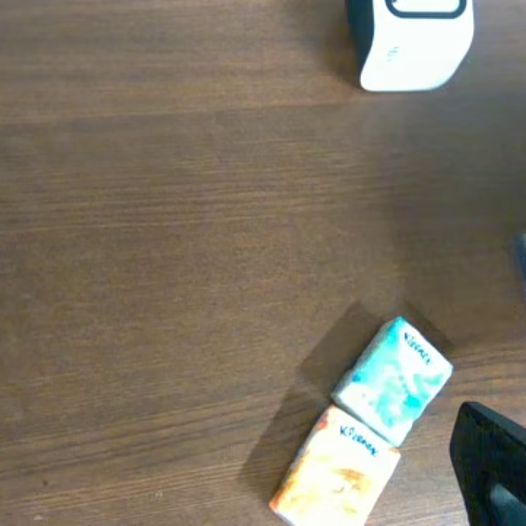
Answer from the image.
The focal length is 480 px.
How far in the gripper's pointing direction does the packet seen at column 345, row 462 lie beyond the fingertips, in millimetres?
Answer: 147 mm
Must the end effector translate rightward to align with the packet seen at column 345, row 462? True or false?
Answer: True
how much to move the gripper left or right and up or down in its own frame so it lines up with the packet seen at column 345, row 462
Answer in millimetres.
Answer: 80 mm to the right, then 176 mm down
